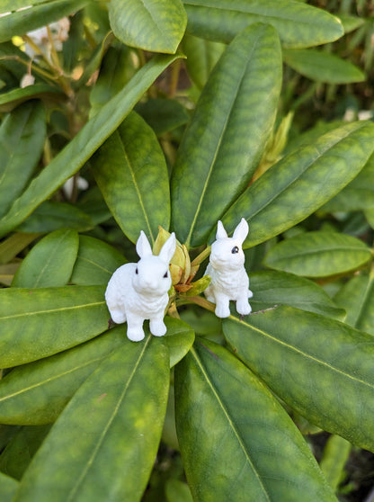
- distance camera the white rabbit figurine at (142,290)
- 20.3cm
- What's the grasp width for the white rabbit figurine at (142,290)?
- 1.9cm
- What size is the white rabbit figurine at (142,290) along its longest edge?
- 3.5cm
